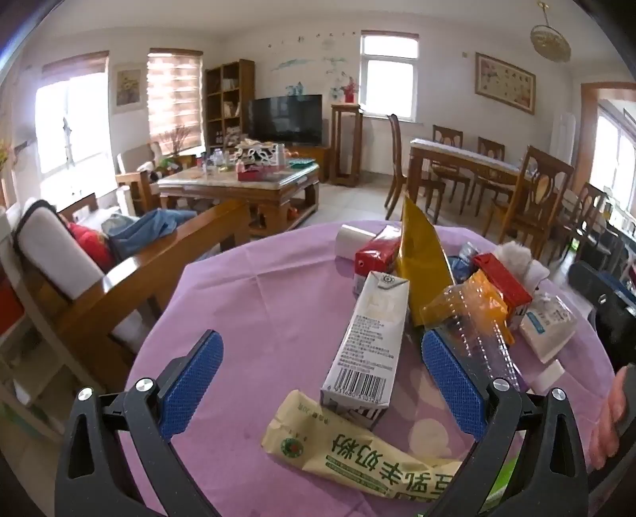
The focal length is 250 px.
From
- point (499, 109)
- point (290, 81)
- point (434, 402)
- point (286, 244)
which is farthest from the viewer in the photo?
point (290, 81)

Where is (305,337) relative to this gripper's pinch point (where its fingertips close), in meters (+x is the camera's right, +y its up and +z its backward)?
(-0.013, -0.031, -0.089)

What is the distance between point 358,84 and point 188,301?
136.93 inches

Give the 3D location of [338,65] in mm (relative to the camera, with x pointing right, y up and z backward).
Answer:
(255, 2755, -2536)

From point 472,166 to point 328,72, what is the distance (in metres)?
2.51

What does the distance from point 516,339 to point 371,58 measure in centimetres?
362.8

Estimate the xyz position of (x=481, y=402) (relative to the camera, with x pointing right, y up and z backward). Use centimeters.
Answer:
(5.1, -4.3, -5.7)

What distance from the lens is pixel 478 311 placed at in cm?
15.9

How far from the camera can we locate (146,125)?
2366 millimetres

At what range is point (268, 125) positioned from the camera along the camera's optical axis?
3160mm

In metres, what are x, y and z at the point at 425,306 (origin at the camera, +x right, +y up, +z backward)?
(0.091, -0.035, -0.197)

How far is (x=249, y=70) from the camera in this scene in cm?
280.8

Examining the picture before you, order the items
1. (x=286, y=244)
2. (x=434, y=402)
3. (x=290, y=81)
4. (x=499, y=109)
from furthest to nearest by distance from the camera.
(x=290, y=81), (x=499, y=109), (x=286, y=244), (x=434, y=402)

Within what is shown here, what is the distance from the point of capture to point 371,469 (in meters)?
0.10

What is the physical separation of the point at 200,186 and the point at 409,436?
203.5 cm

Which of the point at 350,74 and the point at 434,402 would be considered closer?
the point at 434,402

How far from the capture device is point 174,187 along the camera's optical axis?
6.096ft

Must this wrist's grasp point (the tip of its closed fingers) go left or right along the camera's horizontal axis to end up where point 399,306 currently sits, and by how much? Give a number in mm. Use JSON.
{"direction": "right", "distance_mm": 62}

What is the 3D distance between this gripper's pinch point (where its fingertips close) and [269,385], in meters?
0.09

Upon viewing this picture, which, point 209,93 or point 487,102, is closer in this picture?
point 487,102

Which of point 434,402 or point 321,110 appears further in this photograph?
point 321,110

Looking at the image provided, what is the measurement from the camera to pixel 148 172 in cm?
213.7

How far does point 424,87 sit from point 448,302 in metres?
3.40

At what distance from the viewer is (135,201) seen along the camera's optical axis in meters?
2.15

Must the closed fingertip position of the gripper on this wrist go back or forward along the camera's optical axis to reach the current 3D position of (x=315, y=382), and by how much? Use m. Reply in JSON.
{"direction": "forward", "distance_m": 0.050}

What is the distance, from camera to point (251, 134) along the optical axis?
3318 millimetres

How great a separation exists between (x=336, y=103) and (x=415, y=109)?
3.445ft
